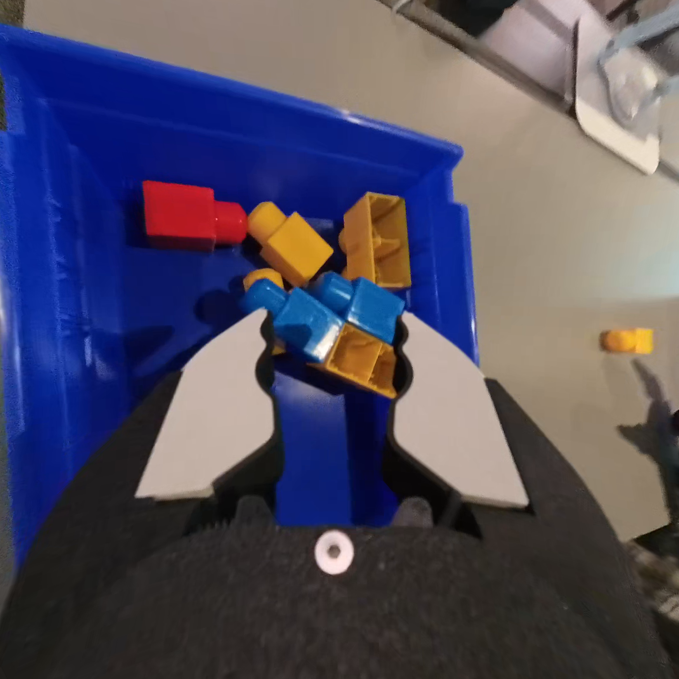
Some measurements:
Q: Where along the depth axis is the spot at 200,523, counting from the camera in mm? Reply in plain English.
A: Its depth is about 61 millimeters.
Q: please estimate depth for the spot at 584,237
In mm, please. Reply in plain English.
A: 427 millimeters from the camera.
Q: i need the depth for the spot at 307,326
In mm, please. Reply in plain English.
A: It's about 184 millimeters away.
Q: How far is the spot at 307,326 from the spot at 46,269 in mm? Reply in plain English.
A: Around 116 millimeters, point to point.
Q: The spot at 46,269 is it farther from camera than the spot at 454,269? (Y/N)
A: N.
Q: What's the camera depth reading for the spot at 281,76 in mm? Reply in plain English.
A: That's 248 millimeters.
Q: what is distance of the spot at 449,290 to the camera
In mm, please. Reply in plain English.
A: Around 202 millimeters.
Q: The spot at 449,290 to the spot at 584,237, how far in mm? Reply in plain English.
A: ~362 millimeters
